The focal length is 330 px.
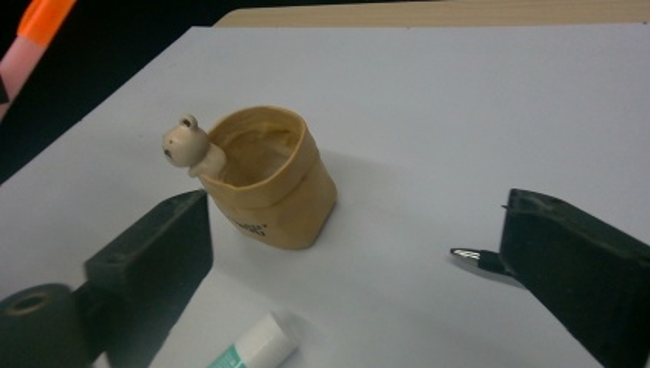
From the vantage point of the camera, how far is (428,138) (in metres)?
0.26

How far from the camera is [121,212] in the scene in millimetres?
321

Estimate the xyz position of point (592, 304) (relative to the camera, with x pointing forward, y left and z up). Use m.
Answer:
(0.064, -0.052, -0.023)

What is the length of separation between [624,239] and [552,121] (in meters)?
0.21

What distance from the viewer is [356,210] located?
0.790ft

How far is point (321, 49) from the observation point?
1.307 ft

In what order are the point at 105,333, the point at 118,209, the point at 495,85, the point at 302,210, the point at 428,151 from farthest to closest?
the point at 118,209
the point at 495,85
the point at 428,151
the point at 302,210
the point at 105,333

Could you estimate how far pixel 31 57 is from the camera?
0.22 meters

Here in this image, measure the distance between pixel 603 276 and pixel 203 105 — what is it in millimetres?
411

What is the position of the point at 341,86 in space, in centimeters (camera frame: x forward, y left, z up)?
(34.0, -1.7, 9.8)

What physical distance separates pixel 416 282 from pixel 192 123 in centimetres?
15.8

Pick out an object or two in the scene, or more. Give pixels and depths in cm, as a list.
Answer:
- cup [269,184]: 18.0 cm

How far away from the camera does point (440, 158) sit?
9.70 inches

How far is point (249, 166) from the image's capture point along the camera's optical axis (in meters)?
0.26

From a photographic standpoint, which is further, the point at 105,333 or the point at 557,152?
the point at 557,152

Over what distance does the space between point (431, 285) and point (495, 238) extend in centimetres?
4.9

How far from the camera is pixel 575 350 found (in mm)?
156
